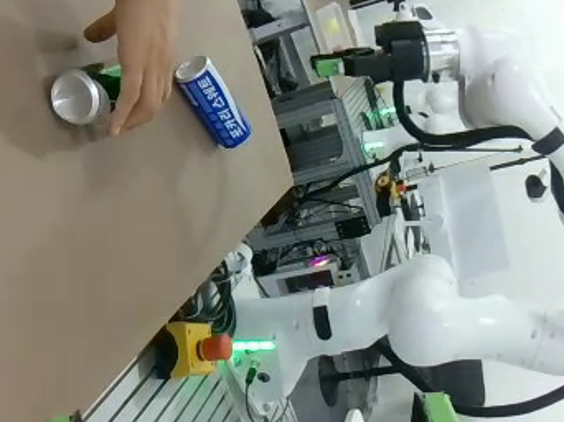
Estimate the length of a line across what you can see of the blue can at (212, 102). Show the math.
True span ≈ 13.4 cm
Edges: (188, 62), (237, 144)
Span in pixels = √((237 - 188)² + (144 - 62)²) = 96 px
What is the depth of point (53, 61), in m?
0.540
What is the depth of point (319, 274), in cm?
295.4
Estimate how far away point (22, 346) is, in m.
0.447
